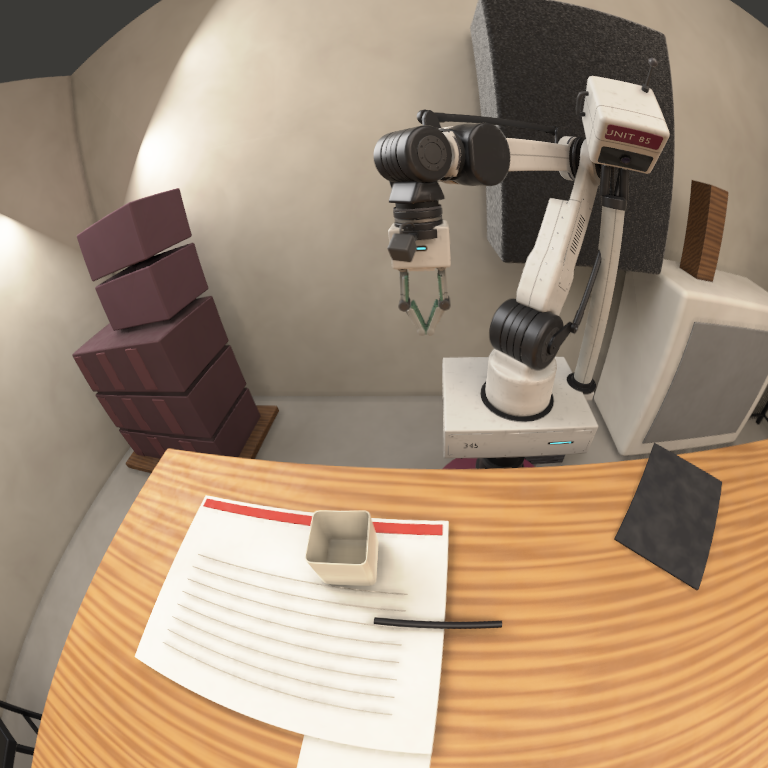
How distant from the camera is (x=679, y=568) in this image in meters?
0.35

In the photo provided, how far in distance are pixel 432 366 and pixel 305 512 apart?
1.41 meters

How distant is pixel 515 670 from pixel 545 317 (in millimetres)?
631

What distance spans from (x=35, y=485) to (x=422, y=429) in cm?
240.7

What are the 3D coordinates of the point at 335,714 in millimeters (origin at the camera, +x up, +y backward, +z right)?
(-459, -285, -67)

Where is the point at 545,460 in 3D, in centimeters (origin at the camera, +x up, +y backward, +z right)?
(-38.2, -147.0, 80.6)

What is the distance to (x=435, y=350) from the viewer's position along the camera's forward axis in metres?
1.81

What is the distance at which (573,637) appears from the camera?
33.4 cm

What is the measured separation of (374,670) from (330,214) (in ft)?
5.39

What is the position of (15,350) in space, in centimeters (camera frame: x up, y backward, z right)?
(18.9, -98.5, -207.5)

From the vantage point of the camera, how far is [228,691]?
301 mm

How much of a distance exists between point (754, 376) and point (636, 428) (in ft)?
2.76

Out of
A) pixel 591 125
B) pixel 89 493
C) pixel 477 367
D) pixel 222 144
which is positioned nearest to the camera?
pixel 591 125

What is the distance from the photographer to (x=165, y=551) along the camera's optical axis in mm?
520

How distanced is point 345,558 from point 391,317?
54.79 inches

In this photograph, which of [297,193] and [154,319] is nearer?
[154,319]

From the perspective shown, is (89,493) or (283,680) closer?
(283,680)

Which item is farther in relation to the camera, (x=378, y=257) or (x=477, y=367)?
(x=378, y=257)

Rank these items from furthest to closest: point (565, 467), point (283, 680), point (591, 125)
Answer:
point (565, 467) > point (591, 125) > point (283, 680)

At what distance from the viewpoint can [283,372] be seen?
6.761 ft

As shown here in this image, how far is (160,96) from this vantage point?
3.216 feet

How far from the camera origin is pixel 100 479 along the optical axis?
5.236ft

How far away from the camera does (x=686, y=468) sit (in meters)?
0.50
